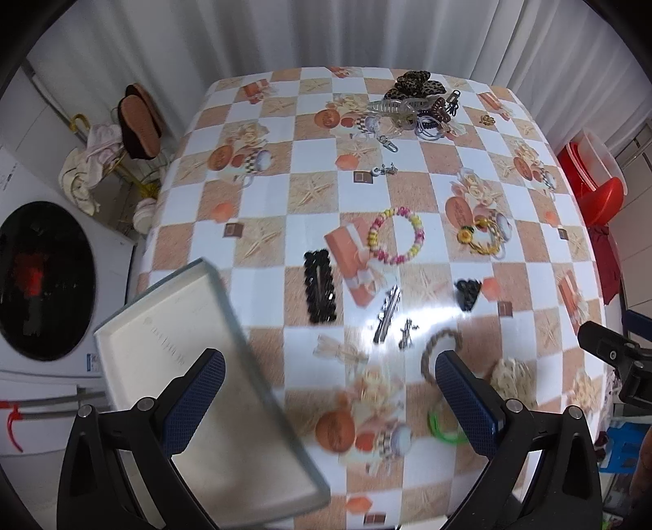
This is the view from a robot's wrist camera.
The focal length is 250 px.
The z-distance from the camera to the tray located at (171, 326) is 9.8 in.
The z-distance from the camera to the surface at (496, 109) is 14.0 in.
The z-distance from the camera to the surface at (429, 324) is 9.9 in.
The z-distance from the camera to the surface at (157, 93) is 18.9 in.
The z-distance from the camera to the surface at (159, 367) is 9.3 in.
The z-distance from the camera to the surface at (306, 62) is 21.1 in.
